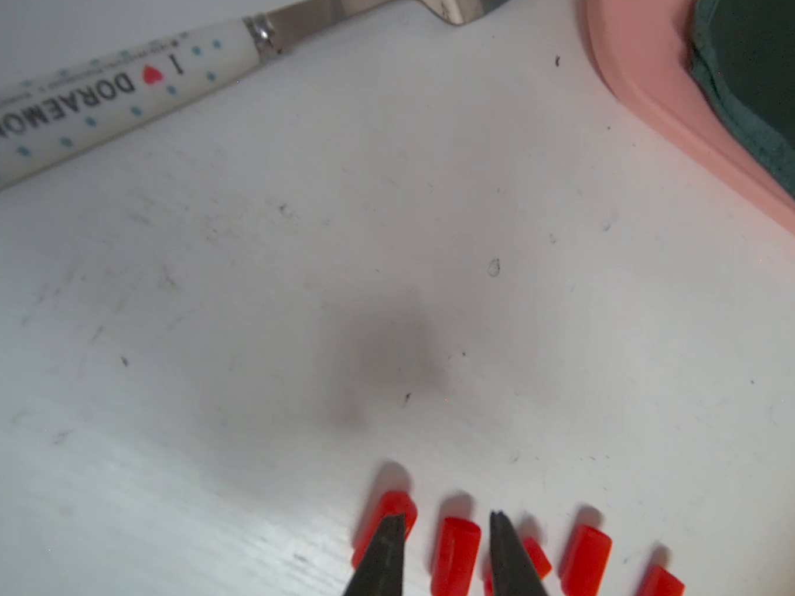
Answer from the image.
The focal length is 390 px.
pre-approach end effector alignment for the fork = 3.5 inches left; 3.3 inches up
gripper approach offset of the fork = 1.1 inches
